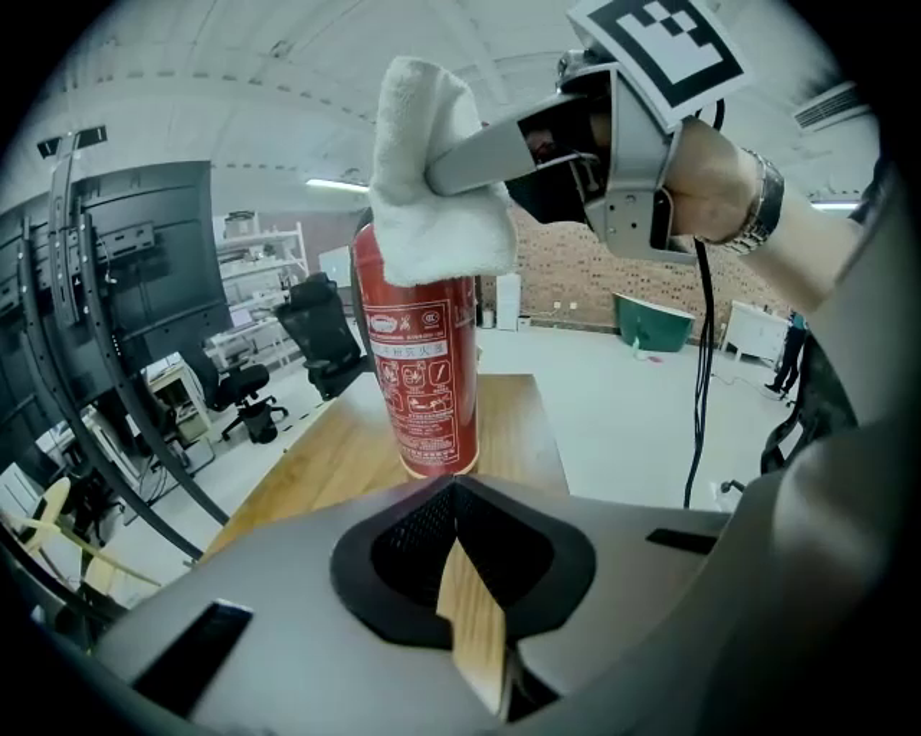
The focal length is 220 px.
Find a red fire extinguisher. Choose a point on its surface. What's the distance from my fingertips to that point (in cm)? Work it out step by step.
Where the fingertips would meet: at (467, 459), depth ≈ 11.0 cm
Red fire extinguisher: at (423, 377), depth ≈ 21.6 cm
Ahead = object depth - fingertip depth = 21.6 - 11.0 = 10.6 cm
Right of the fingertips ≈ -3.7 cm
Down from the fingertips ≈ -3.6 cm
Straight-line distance = √(ahead² + right² + down²) = √(10.6² + (-3.7)² + (-3.6)²) = 11.8 cm
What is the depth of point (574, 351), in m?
2.506
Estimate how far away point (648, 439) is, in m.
1.169
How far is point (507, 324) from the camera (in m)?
3.290
